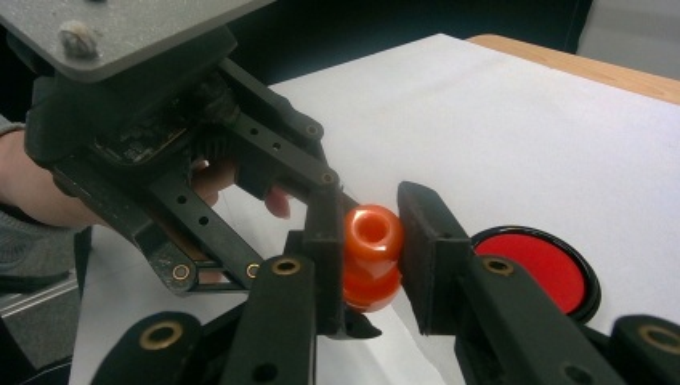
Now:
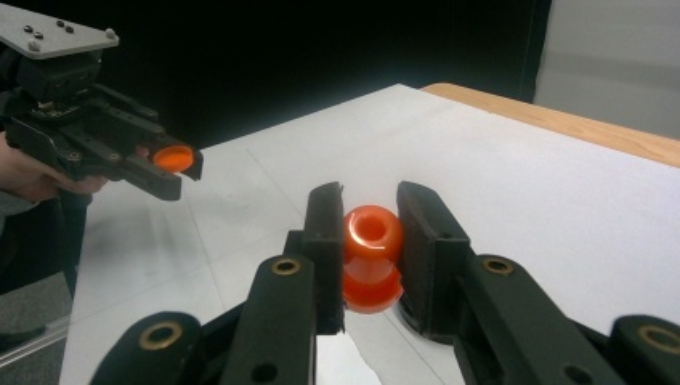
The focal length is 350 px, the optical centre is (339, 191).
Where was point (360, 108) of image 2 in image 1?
[399, 58]
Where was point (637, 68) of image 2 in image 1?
out of view
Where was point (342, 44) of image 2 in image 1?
out of view
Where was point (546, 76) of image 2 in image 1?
[590, 34]
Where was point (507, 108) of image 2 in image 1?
[568, 64]
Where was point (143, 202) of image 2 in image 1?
hidden
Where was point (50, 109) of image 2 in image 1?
moved
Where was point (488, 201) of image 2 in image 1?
[560, 168]
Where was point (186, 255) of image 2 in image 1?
hidden
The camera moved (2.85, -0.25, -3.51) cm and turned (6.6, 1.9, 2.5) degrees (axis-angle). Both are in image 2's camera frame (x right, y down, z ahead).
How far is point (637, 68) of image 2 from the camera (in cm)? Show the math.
Match in image 1: out of view, so can't triangulate
Estimated depth ≈ 127.0 cm
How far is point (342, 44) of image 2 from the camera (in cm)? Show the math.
Match in image 1: out of view, so can't triangulate
Estimated depth ≈ 80.9 cm
